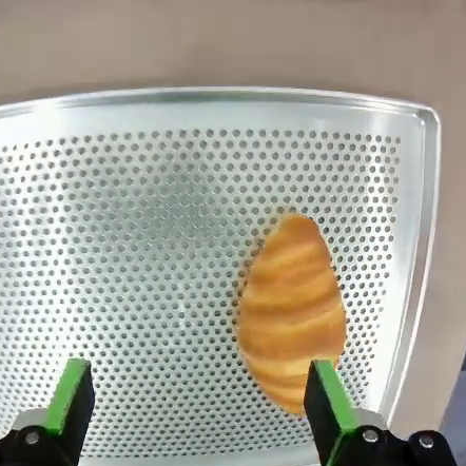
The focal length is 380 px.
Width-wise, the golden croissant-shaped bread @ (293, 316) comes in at 6 centimeters.
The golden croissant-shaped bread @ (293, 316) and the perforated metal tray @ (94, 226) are 13 centimeters apart.
